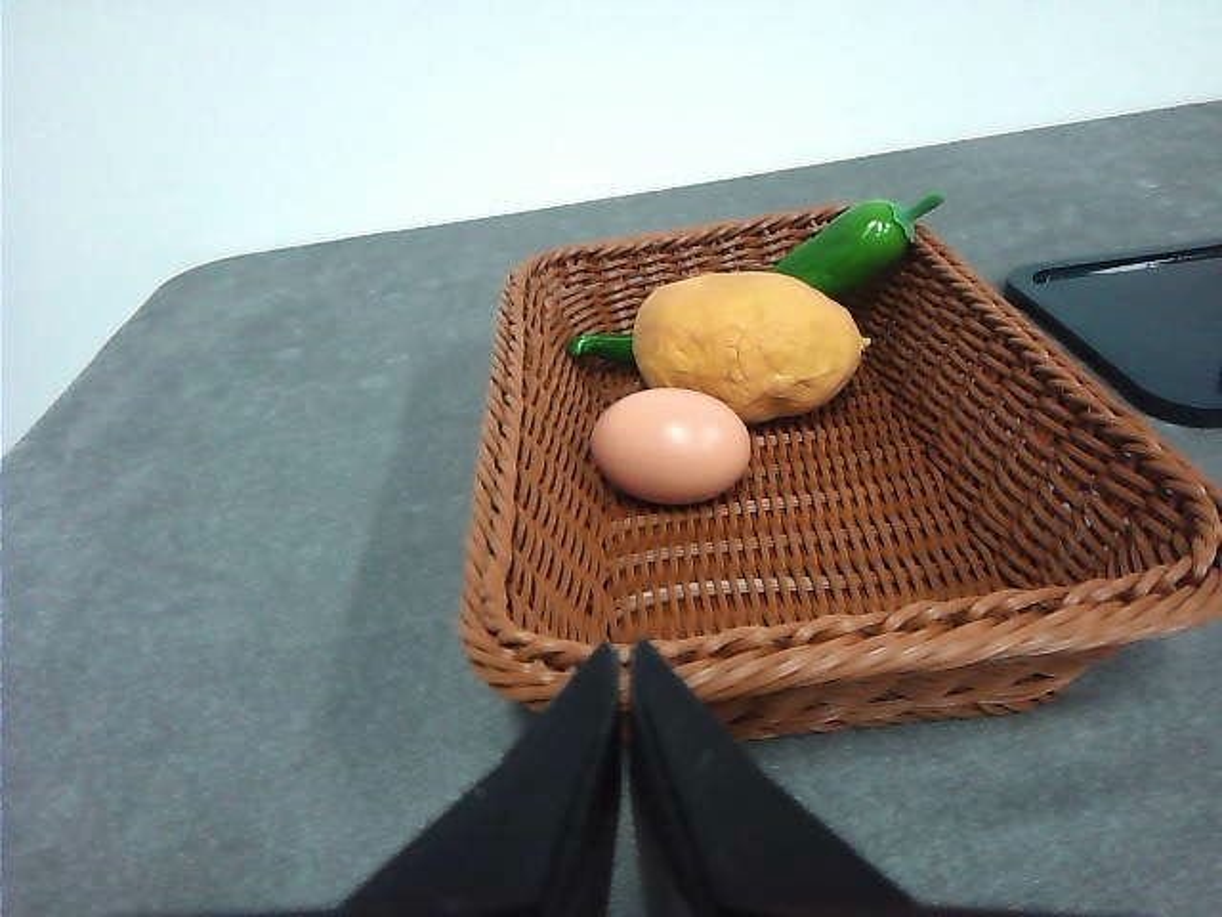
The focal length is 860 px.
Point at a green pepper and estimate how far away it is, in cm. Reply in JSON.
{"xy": [841, 247], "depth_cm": 38.3}
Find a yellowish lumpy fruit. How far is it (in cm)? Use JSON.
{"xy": [745, 342], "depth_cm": 33.4}
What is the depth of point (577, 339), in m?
0.41
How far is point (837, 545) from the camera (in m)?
0.30
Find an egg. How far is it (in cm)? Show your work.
Pixel: (669, 446)
Edges: (590, 447), (749, 447)
Apparent size = 749 - 590 = 159 px
Actual size ~ 5.8 cm
Distance from the camera = focal length * actual size / apparent size = 860 * 5.8 / 159 = 31.4 cm
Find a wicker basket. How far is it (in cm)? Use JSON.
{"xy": [821, 660], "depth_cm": 19.4}
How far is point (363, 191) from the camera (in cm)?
67.7
